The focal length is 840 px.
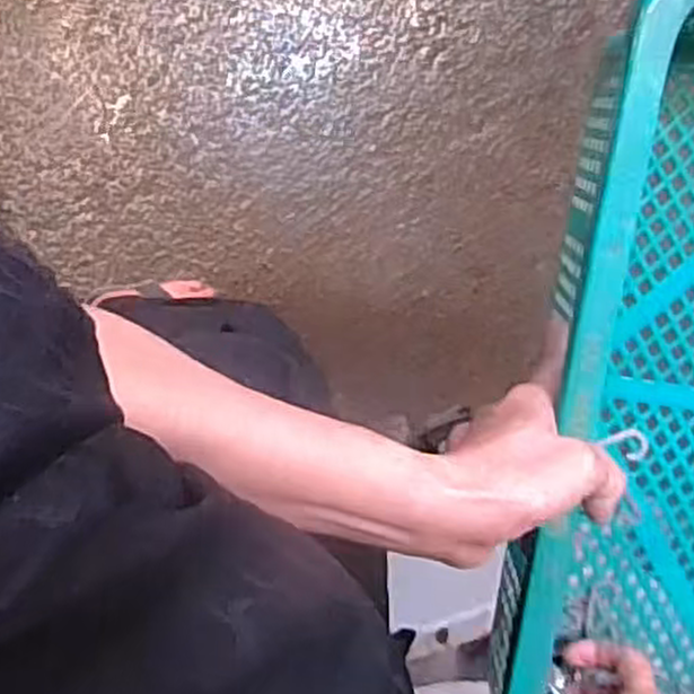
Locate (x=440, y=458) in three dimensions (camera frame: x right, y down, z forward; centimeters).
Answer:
(3.9, 4.5, 39.4)

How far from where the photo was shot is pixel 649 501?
571mm

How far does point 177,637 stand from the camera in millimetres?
184

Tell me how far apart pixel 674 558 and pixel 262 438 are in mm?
340

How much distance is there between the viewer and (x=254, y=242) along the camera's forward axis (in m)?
1.39

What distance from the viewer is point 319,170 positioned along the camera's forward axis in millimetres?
1368

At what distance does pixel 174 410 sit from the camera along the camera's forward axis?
0.34 meters

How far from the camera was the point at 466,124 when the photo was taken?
1411 millimetres

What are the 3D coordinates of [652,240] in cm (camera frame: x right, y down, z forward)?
(17.8, -6.7, 51.8)

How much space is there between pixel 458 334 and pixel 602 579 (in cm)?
91.2

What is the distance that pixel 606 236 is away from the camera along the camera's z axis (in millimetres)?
398

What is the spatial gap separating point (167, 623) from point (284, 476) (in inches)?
6.78

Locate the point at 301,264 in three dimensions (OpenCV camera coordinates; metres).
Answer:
(-0.079, -0.143, 1.407)

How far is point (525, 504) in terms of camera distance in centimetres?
38.8

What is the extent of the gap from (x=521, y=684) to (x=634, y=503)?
0.16 m

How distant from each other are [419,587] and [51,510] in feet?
3.44

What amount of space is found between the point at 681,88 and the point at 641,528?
0.27 metres

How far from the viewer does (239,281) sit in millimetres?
1395
